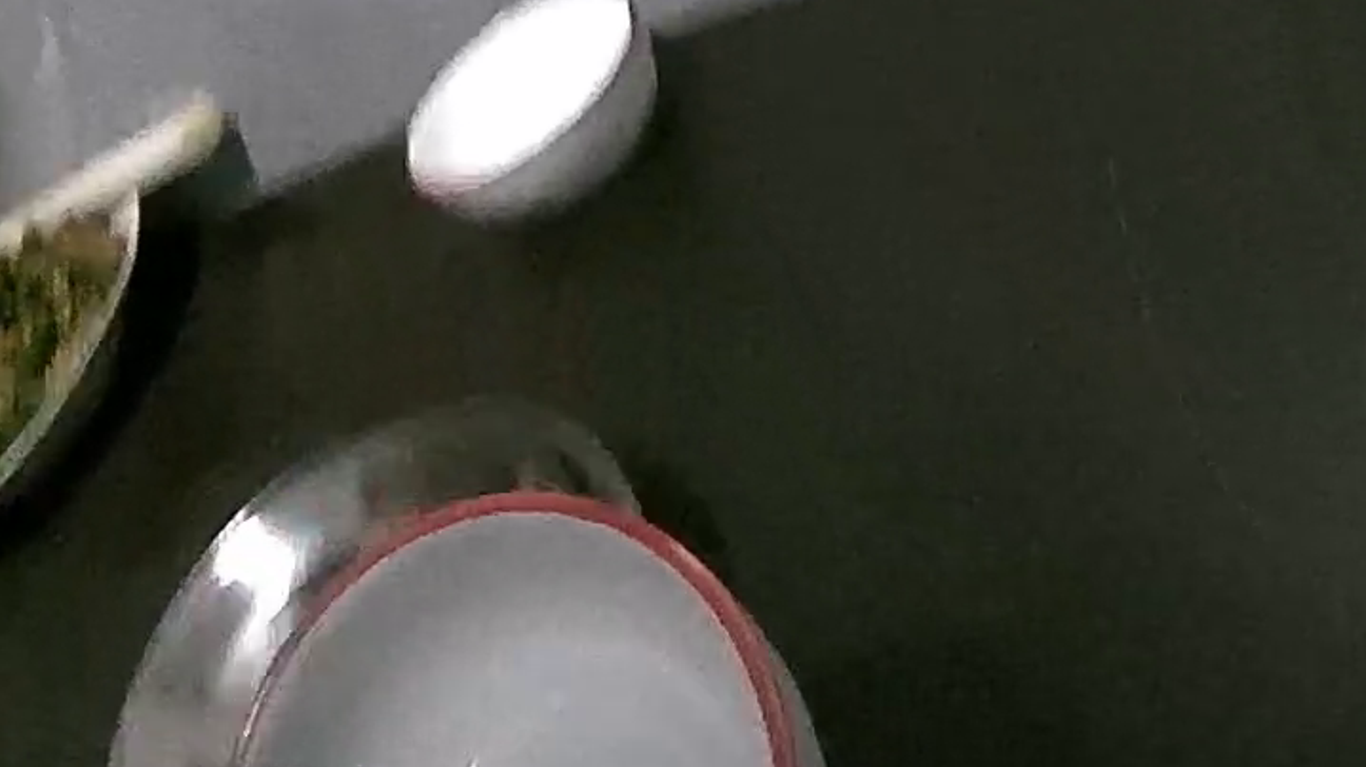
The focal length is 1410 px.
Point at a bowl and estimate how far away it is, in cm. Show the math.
Location: (537, 111)
Edge pixels: (417, 188), (646, 35)
Span in the image = √((646 - 417)² + (188 - 35)²) = 275 px
Physical span ≈ 8.5 cm
Depth = focal length · physical span / span in the image = 1410 · 8.5 / 275 = 43.6 cm
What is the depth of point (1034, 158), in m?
0.342
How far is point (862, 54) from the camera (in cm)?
40.3
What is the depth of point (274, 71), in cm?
51.8
